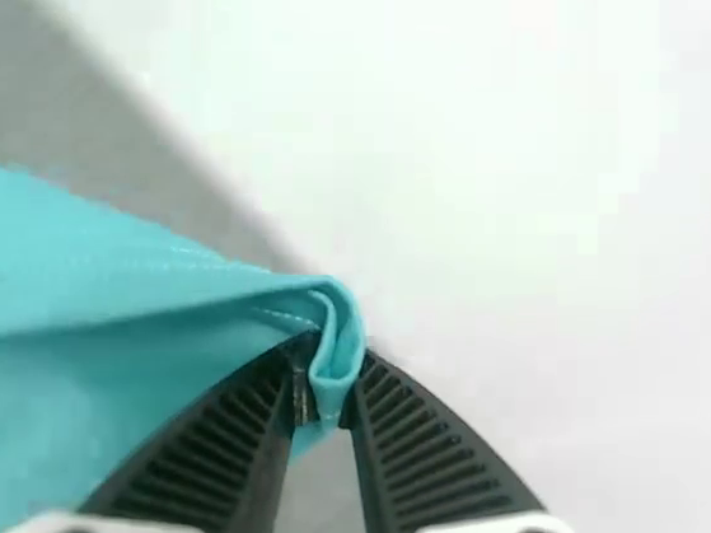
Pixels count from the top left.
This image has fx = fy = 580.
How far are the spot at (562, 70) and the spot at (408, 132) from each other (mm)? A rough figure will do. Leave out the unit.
109

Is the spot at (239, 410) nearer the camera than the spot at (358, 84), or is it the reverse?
spot at (239, 410)

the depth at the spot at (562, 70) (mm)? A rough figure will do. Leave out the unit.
385

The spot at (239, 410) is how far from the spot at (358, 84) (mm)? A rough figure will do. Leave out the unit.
343

